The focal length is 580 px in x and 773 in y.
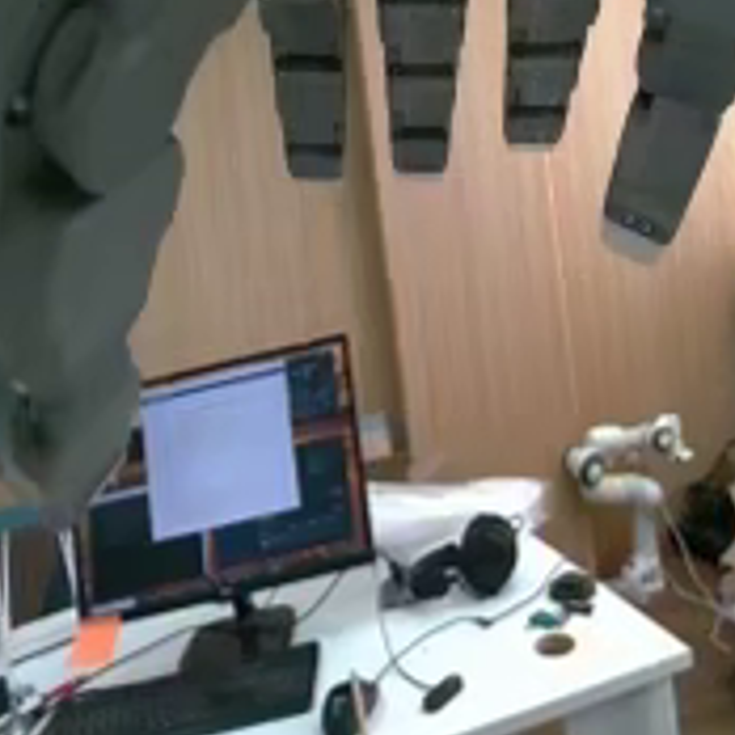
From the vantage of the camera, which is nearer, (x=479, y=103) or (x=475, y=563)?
(x=475, y=563)

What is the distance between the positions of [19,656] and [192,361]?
1552 mm

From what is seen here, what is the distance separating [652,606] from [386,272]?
1.673 metres

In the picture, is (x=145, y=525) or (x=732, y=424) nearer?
(x=145, y=525)

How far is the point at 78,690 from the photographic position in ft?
3.491

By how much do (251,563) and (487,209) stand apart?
2.082m

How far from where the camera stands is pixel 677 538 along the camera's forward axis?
2955 mm

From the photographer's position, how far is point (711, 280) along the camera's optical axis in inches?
117.58

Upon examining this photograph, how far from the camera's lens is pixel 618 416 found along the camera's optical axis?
2903mm

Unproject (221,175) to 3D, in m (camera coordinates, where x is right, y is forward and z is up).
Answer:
(-0.697, 2.770, 0.696)

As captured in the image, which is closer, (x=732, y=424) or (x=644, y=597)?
(x=644, y=597)

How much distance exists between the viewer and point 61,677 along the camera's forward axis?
1.144 meters

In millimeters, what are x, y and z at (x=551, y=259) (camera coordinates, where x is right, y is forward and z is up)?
(916, 2851, 406)

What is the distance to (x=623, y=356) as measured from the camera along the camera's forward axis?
9.551 feet

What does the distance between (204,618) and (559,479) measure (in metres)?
2.050

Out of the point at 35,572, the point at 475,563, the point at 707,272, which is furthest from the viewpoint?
the point at 707,272

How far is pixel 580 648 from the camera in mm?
849

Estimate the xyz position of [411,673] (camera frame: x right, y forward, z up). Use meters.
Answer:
(0.068, 0.894, -0.353)

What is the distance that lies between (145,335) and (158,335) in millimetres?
57

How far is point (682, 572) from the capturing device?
9.184ft

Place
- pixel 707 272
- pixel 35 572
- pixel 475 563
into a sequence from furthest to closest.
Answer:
1. pixel 707 272
2. pixel 35 572
3. pixel 475 563

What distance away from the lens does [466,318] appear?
2778 millimetres

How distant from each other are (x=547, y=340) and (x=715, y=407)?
0.993m
